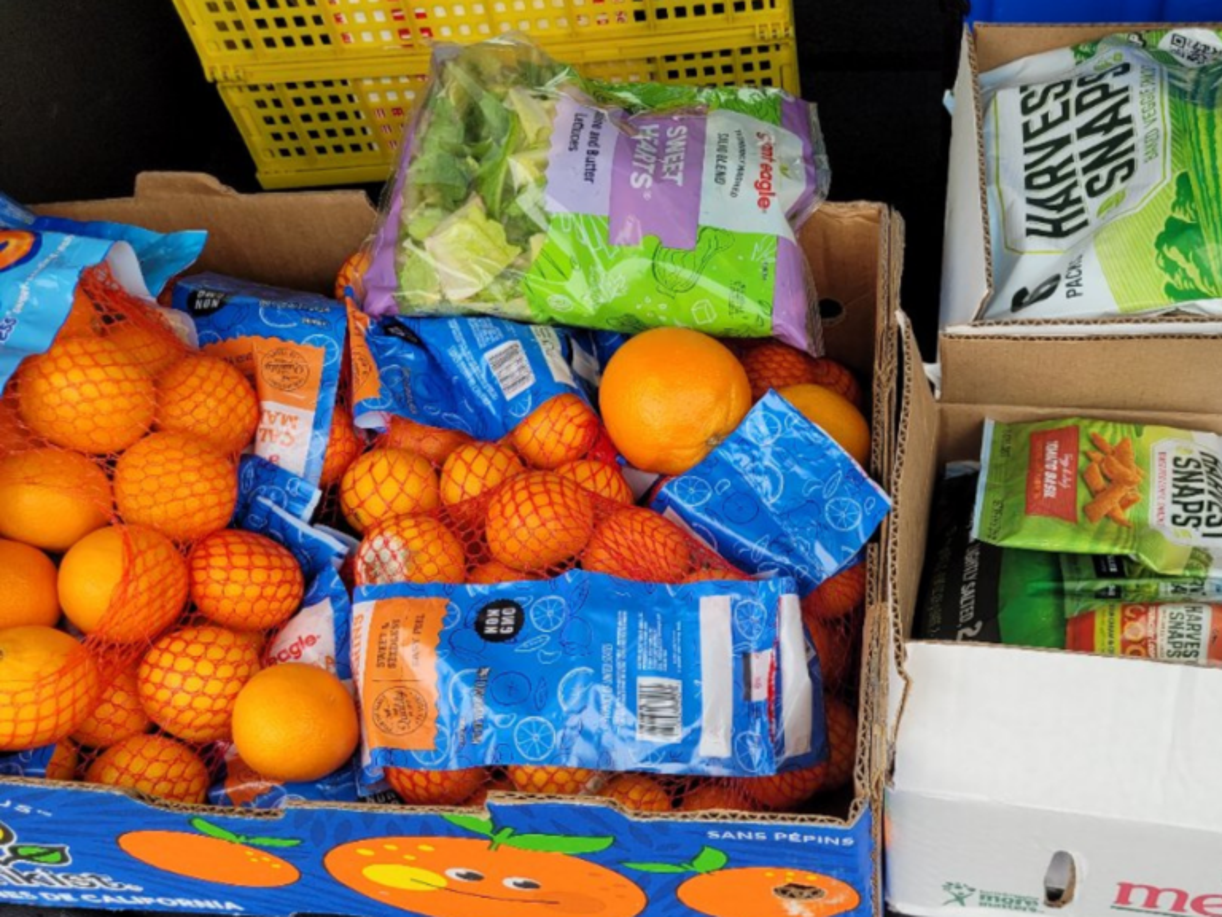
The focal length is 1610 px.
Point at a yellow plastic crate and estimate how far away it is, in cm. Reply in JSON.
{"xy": [390, 88], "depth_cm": 121.5}
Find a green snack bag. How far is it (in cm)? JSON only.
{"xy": [1141, 499], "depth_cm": 93.6}
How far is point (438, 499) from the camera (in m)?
0.968
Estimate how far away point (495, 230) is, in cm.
98.7
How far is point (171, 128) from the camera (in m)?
1.368
